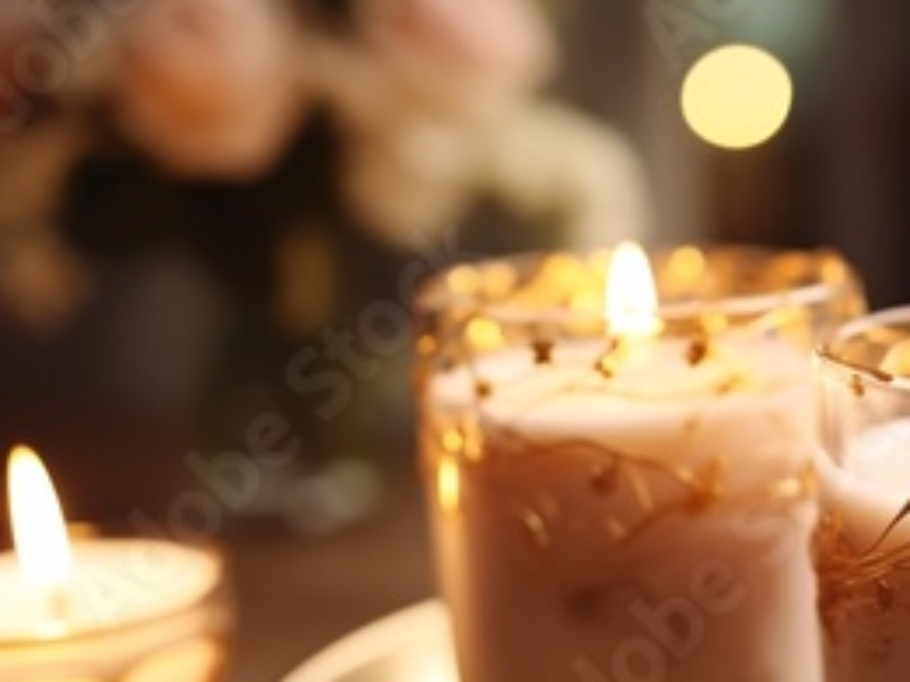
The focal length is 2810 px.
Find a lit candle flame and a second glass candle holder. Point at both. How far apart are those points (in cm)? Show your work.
Lit candle flame: pixel (36, 526), depth ≈ 51.6 cm
Second glass candle holder: pixel (628, 519), depth ≈ 47.9 cm
Offset across the image ≈ 11.1 cm
Depth offset = 51.6 - 47.9 = 3.7 cm
Total distance = sqrt(offset across the image^2 + depth offset^2) = sqrt(11.1^2 + 3.7^2) = 11.7 cm
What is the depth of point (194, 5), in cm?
62.8
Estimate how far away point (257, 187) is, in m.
0.669
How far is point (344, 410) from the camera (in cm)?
69.2
